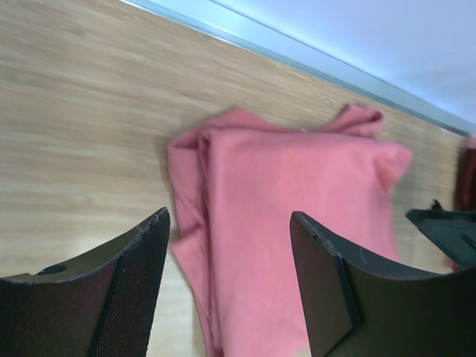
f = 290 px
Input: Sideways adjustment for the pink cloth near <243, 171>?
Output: right: 0.8 cm
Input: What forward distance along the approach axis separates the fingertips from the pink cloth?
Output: approx. 8.1 cm
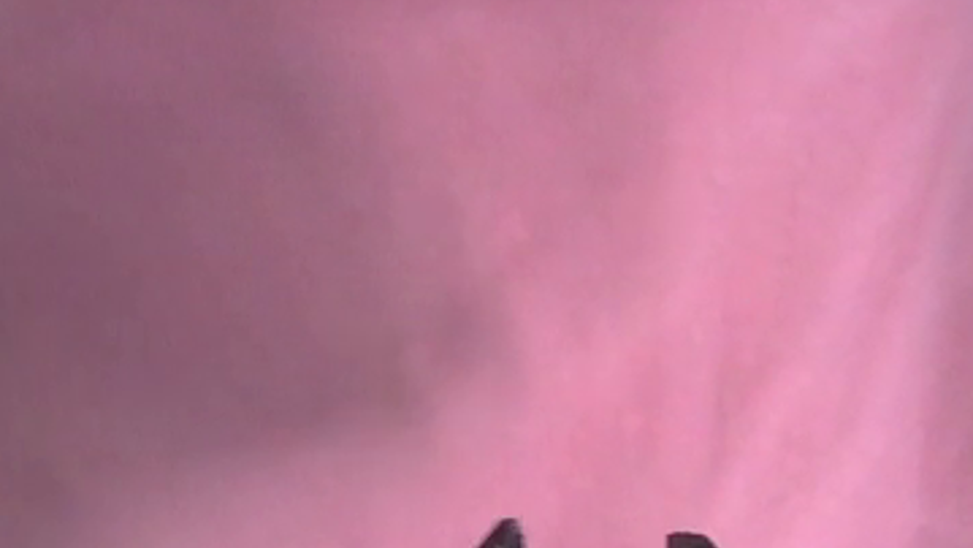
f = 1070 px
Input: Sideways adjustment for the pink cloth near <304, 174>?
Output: left: 3.8 cm
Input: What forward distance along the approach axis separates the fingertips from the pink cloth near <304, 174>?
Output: approx. 3.3 cm
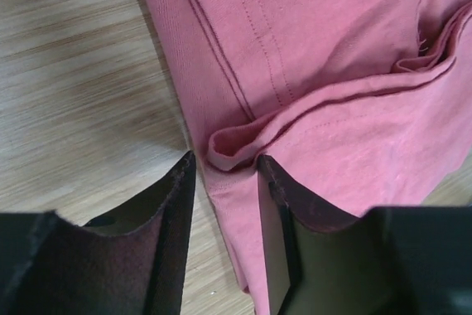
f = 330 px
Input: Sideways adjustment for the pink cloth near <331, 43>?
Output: right: 5.0 cm
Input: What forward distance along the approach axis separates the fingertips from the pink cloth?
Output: approx. 4.6 cm
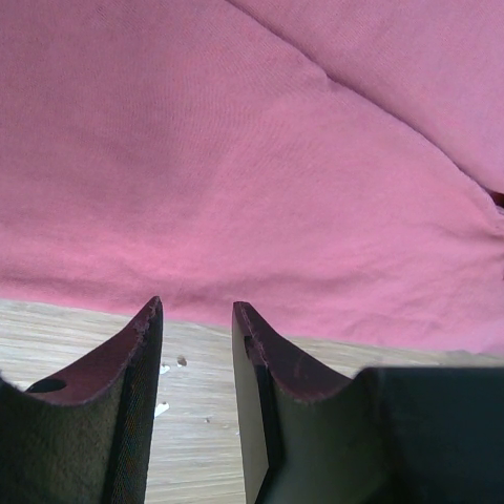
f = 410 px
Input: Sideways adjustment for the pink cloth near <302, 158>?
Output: right: 4.6 cm
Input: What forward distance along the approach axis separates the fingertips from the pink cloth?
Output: approx. 7.1 cm
